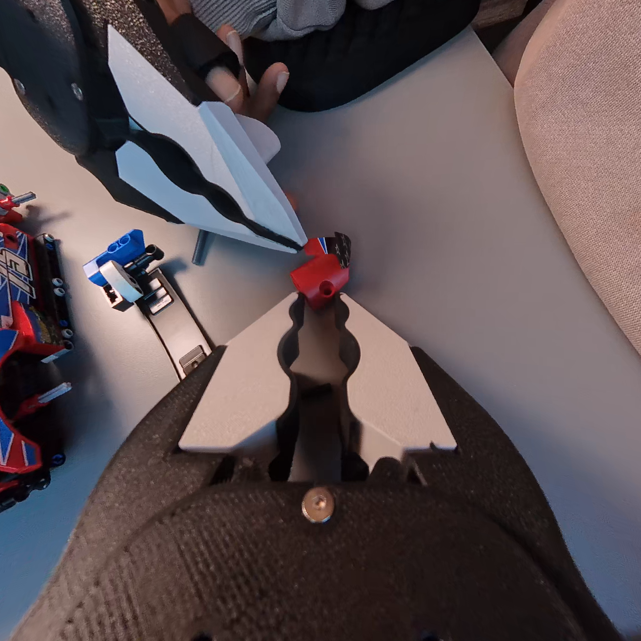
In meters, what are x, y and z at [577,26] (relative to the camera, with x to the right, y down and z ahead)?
(0.123, -0.140, 0.128)

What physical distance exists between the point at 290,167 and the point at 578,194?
0.549 ft

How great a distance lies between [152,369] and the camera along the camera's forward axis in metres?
0.159

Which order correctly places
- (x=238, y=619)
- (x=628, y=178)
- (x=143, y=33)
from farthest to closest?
1. (x=628, y=178)
2. (x=143, y=33)
3. (x=238, y=619)

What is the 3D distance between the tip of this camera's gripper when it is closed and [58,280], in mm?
179

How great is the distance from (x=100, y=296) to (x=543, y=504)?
9.16 inches

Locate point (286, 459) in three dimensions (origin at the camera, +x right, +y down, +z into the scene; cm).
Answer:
(-1.7, 7.0, 13.5)

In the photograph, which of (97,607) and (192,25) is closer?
(97,607)

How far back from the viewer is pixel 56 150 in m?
0.225

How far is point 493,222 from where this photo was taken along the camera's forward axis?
159mm

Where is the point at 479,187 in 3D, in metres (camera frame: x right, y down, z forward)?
(0.099, -0.083, 0.167)

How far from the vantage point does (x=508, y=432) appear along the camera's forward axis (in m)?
0.127

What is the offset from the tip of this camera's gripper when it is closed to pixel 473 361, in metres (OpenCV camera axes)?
(0.079, 0.036, -0.014)

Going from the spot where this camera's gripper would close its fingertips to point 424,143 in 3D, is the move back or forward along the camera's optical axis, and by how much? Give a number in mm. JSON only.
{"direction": "forward", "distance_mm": 29}

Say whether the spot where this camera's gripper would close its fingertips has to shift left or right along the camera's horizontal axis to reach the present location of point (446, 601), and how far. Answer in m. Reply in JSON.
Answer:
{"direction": "right", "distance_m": 0.019}

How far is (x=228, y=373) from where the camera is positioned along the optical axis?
3.31 inches

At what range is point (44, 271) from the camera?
18.1cm

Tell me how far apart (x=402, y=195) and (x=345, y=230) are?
4.4 centimetres

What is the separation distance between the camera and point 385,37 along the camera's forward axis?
18.9 centimetres

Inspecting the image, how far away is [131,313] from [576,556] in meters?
0.255

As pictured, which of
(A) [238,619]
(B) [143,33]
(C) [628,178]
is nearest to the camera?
(A) [238,619]

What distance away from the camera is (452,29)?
200mm

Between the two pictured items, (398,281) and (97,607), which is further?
(398,281)

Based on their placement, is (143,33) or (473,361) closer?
(143,33)

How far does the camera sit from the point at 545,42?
14.1 cm

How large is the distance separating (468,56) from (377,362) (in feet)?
0.828

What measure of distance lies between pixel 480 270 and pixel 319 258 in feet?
0.300
